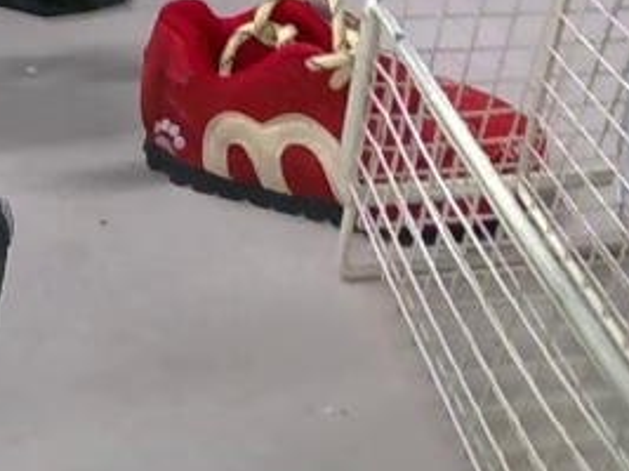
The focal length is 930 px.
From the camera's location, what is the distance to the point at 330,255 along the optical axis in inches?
13.02

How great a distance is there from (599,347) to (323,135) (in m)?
0.151

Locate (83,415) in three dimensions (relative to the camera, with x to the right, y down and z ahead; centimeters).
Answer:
(-6.6, 5.1, 26.7)

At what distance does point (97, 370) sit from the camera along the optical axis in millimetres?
280

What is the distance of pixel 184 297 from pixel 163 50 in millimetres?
95

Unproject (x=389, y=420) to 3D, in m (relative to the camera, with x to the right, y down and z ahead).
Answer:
(0.021, 0.053, 0.278)

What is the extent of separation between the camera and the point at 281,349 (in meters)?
0.295

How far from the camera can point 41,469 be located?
252 mm

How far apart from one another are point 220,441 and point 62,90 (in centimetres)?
19.4

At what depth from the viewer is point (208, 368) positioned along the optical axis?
0.936ft

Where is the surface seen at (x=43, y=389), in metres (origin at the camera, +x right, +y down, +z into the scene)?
(-0.080, 0.045, 0.272)

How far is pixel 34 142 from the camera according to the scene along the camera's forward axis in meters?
0.363

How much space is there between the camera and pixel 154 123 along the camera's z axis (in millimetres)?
349

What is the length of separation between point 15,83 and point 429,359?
21.8 centimetres

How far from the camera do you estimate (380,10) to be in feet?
0.862

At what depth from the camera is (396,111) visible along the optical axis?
292 mm
